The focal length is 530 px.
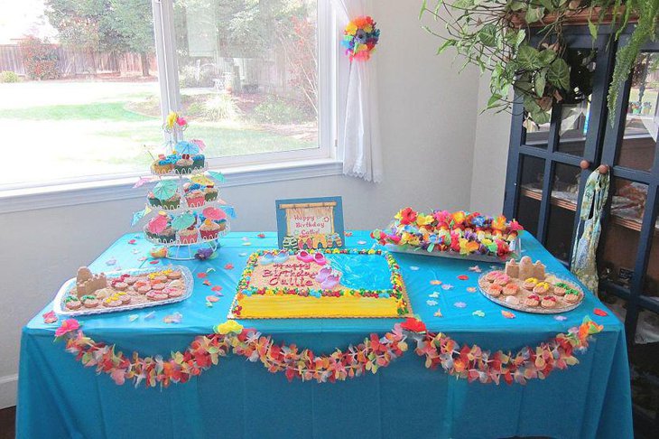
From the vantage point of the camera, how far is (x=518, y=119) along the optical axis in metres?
2.15

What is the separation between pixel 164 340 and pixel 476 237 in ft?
3.57

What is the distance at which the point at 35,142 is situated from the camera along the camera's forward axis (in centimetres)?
226

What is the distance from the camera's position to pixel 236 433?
5.21ft

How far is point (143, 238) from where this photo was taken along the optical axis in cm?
214

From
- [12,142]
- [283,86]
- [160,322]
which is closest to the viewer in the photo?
[160,322]

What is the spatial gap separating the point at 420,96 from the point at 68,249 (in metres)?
1.88

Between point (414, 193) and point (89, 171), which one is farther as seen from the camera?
point (414, 193)

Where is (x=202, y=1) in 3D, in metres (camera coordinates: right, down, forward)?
(-0.56, -0.97, 2.37)

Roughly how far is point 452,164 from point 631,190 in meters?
1.33

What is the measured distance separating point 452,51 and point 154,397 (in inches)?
88.9

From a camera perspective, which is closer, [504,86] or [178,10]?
[504,86]

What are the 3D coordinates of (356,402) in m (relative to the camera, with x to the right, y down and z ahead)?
(0.08, 0.54, 1.57)

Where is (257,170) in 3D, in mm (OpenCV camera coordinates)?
(-347, -238, 2580)

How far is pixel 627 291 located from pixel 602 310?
0.38 metres

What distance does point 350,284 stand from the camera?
5.29 ft

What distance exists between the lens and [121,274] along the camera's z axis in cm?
175

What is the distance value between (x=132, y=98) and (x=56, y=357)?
127 cm

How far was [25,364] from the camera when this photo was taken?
146 cm

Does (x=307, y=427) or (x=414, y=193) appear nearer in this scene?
(x=307, y=427)

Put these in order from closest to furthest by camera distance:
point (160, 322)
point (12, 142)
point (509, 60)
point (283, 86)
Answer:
point (160, 322)
point (509, 60)
point (12, 142)
point (283, 86)

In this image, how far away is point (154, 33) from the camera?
2.32 metres

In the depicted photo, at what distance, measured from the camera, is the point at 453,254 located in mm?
1885
